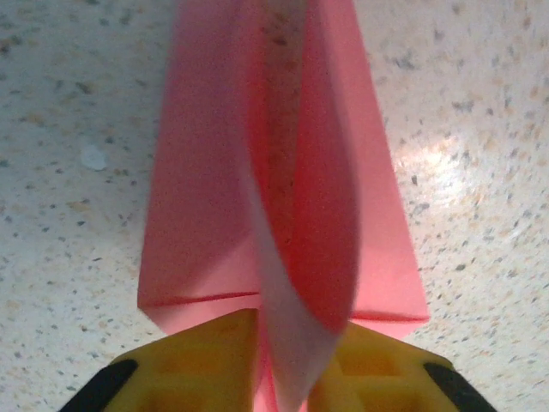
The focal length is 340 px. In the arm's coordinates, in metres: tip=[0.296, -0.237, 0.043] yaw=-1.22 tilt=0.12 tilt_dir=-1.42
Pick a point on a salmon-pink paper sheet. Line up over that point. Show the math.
Salmon-pink paper sheet: pixel (212, 263)
Going straight down, the gripper lands at: (270, 264)
Offset right in the picture ≈ -0.021 m
Offset up in the picture ≈ 0.001 m
Picture right, in the arm's axes = (cos(yaw), sin(yaw)) = (cos(-1.22), sin(-1.22)) = (0.344, -0.939)
Picture up, in the arm's axes = (-sin(yaw), cos(yaw)) = (0.939, 0.344)
Move = offset right · picture right + offset up · picture up = -0.021 · (0.344, -0.939) + 0.001 · (0.939, 0.344) = (-0.006, 0.020) m
Target = tip + move = (0.296, -0.237) + (-0.006, 0.020) = (0.290, -0.217) m
Length of the move = √((-0.006)² + 0.020²) = 0.021 m
Lined up to begin with (within 0.02 m)? 0.021 ≥ 0.02, so no
